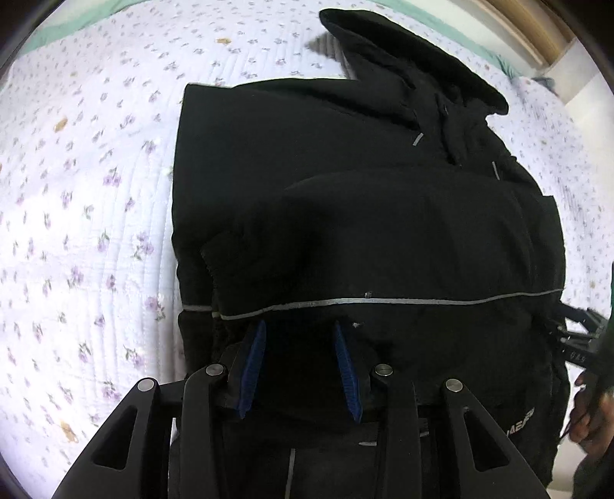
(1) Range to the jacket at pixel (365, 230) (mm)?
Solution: Looks like 130 millimetres.
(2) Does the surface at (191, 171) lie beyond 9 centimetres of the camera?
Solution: Yes.
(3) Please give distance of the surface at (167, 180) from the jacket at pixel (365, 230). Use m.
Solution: That's roughly 0.150 metres.
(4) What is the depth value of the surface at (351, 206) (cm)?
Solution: That's 12.9 centimetres.
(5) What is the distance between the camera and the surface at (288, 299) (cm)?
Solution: 12.6 centimetres, roughly.
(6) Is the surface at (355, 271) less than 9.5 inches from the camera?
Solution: Yes.
